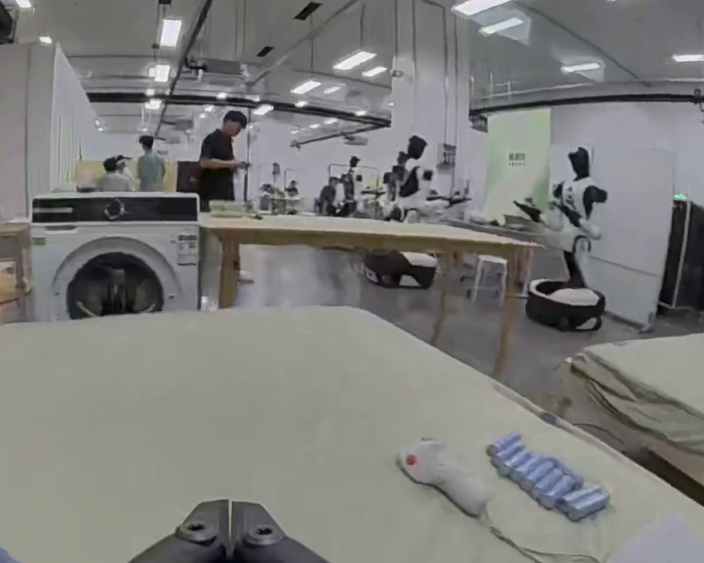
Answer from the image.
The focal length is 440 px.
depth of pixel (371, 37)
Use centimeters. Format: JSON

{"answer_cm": 742.1}

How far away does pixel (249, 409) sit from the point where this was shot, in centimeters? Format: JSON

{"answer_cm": 57.8}

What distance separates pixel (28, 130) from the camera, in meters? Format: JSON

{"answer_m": 4.680}

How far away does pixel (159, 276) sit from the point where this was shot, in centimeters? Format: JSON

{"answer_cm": 142.0}

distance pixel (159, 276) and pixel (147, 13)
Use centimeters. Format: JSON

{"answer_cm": 814.2}

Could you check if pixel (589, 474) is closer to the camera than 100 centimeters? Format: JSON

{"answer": true}

